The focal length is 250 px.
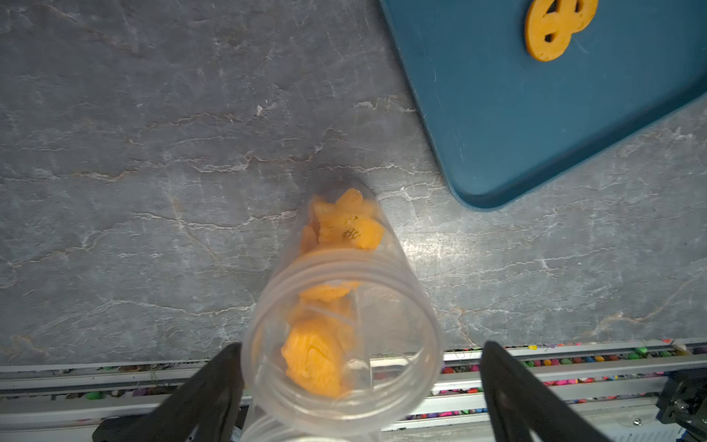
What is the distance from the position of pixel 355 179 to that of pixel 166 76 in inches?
5.14

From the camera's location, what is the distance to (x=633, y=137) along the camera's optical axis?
0.19m

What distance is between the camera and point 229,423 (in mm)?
88

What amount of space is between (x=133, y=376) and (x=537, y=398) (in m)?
0.31

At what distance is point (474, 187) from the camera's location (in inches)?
7.46

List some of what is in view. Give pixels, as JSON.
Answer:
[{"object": "jar", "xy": [344, 290]}, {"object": "cookies", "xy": [312, 360]}]

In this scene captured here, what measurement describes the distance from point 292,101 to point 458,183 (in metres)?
0.13

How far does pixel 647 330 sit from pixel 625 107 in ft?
0.75

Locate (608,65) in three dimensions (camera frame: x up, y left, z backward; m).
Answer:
(0.100, -0.175, -0.172)

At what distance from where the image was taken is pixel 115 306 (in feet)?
0.62

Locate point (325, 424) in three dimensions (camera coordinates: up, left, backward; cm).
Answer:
(-7.2, 1.1, -9.2)

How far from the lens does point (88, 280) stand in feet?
0.60

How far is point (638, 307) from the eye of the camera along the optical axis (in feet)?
0.81

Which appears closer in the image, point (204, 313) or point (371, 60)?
point (371, 60)

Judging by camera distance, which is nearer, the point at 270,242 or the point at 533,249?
the point at 270,242

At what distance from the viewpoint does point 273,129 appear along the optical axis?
6.48 inches

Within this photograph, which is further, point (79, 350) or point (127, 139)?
point (79, 350)

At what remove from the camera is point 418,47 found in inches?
6.15
